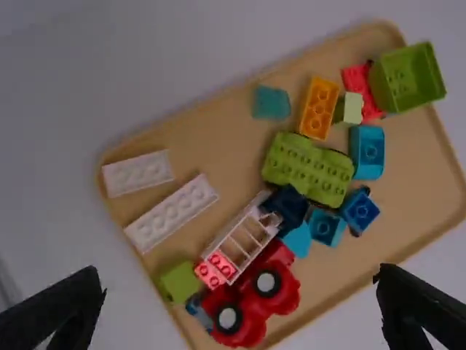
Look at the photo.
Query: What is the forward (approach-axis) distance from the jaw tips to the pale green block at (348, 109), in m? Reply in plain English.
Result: The forward offset of the pale green block at (348, 109) from the gripper's fingertips along the gripper's pointing direction is 0.244 m.
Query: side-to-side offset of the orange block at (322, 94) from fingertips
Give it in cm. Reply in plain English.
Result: The left/right displacement of the orange block at (322, 94) relative to the tool tip is 9.3 cm to the right.
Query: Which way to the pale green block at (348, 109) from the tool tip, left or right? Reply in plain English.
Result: Measured against the claw, the pale green block at (348, 109) lies right.
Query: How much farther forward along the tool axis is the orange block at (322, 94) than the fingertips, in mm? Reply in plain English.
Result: For the fingertips to be even with the orange block at (322, 94), the arm must advance 257 mm.
